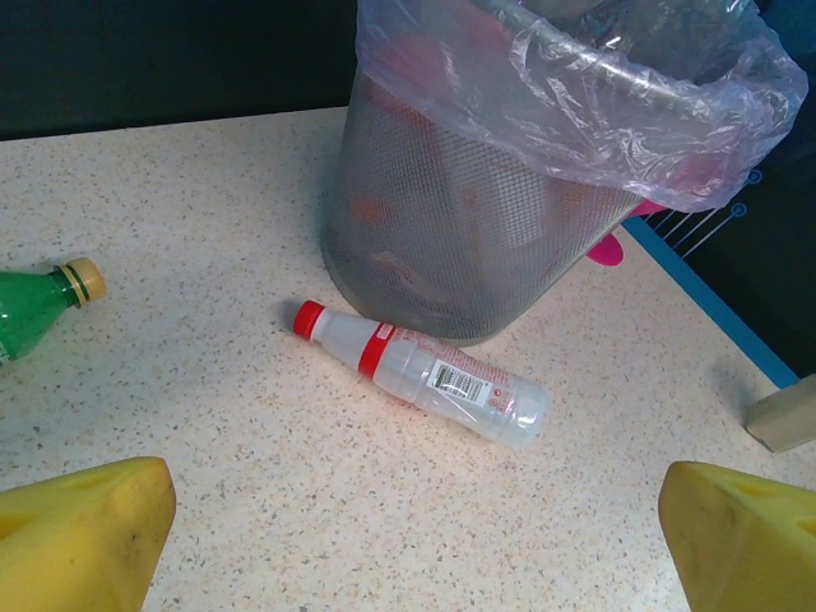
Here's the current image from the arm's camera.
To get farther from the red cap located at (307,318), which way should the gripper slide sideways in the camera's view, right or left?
right
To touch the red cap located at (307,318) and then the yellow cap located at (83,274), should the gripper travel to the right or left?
left
